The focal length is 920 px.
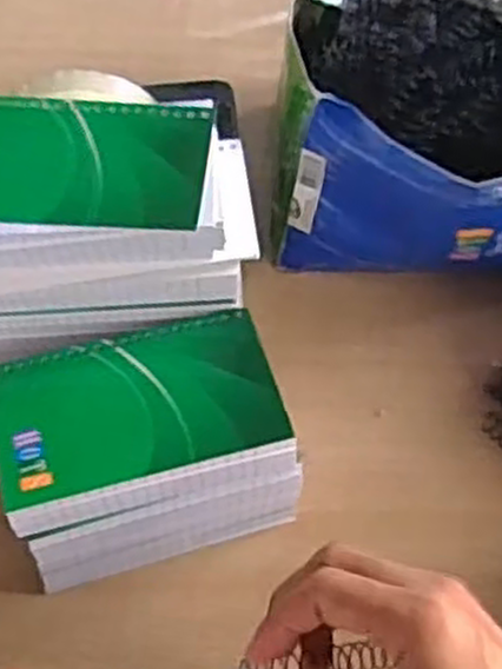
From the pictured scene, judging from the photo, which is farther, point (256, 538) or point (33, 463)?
point (256, 538)

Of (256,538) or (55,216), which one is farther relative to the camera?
(256,538)

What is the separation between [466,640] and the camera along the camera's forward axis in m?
0.314

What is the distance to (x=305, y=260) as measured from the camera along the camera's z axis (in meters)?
0.564

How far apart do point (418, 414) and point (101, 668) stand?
0.708 ft

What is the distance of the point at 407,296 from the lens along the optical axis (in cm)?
55.8

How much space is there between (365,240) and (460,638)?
275 millimetres

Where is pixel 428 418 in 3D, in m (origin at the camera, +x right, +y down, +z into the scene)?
(0.100, 0.047, 0.512)

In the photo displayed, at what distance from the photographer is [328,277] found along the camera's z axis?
0.572 meters

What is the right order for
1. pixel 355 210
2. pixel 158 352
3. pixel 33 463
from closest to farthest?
1. pixel 33 463
2. pixel 158 352
3. pixel 355 210

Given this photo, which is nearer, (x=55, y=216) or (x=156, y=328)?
(x=55, y=216)

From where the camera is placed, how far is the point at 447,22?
0.494m

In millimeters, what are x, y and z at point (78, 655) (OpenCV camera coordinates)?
(-83, 155, 442)

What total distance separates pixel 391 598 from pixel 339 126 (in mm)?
249

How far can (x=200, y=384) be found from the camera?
43.6 cm

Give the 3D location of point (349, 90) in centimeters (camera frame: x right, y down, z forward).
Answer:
(5.2, -12.8, 49.0)

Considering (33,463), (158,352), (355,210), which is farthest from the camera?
(355,210)

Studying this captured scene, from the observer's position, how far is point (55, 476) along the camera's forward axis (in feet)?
1.329

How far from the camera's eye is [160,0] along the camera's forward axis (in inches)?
30.08

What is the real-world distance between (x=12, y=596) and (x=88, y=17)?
48.4 centimetres

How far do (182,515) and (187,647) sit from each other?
6.6 centimetres

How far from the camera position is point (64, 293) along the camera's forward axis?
0.447 metres

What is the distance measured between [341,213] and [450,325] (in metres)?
0.094
